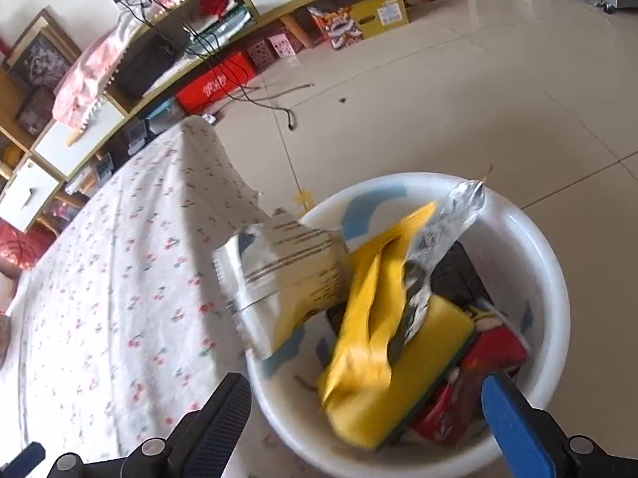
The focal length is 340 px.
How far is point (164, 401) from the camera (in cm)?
20.2
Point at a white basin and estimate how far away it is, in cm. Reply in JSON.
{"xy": [543, 284], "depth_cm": 17.2}
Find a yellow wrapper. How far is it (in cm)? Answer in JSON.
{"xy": [371, 312], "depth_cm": 18.2}
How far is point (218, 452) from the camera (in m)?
0.08
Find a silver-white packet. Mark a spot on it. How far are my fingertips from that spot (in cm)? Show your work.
Where the fingertips would meet: at (370, 380), depth ≈ 12.9 cm
Silver-white packet: at (282, 278), depth ≈ 19.9 cm
Ahead = object depth − fingertip depth = 19.9 − 12.9 = 7.0 cm
Right of the fingertips ≈ -5.1 cm
Down from the fingertips ≈ -4.1 cm
Distance = √(ahead² + right² + down²) = √(7.0² + (-5.1)² + (-4.1)²) = 9.6 cm
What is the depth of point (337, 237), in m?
0.23
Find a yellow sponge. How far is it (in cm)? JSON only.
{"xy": [421, 356], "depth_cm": 16.5}
